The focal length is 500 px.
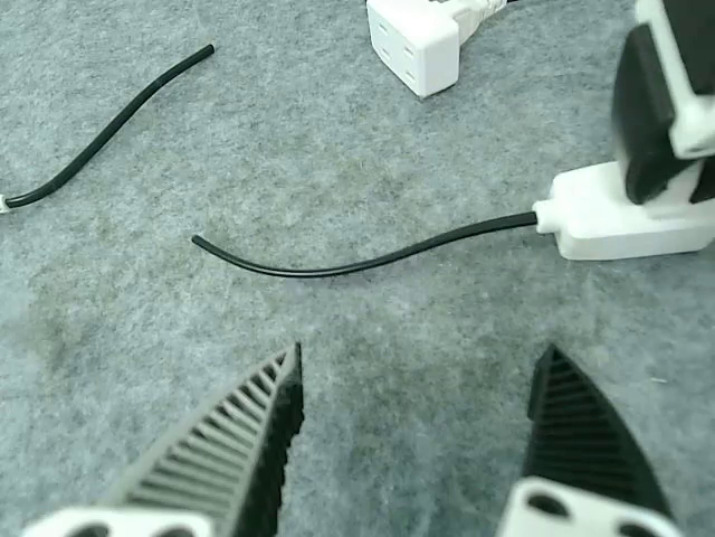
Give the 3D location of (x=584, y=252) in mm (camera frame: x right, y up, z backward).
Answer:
(76, 6, -168)

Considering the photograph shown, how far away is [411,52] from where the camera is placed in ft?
0.670

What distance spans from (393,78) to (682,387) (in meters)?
0.166

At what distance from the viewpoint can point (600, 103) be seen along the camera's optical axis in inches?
7.96

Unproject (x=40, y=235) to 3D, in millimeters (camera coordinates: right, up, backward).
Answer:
(-140, 15, -225)

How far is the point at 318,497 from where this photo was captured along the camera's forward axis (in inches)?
6.11

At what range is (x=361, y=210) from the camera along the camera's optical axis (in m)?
0.200

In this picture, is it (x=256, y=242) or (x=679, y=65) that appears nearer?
(x=679, y=65)

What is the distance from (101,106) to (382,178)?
6.20 inches

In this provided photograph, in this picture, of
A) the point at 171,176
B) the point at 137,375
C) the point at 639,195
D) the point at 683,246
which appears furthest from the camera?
the point at 171,176

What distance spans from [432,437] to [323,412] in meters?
0.036

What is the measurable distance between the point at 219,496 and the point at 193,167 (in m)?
0.176

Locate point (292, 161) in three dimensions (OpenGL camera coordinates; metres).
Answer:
(-0.027, 0.047, -0.218)

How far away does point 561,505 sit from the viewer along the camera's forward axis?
67 millimetres

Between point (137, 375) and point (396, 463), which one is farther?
point (137, 375)

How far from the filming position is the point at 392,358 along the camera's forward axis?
0.171 metres

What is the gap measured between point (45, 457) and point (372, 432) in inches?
4.57

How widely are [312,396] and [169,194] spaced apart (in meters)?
0.114

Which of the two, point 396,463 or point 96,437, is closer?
point 396,463

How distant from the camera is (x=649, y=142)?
11.6 centimetres

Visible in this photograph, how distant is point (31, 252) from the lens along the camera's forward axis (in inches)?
8.71

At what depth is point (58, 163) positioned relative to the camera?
244 millimetres

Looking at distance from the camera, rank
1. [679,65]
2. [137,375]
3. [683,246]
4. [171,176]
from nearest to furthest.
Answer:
[679,65]
[683,246]
[137,375]
[171,176]
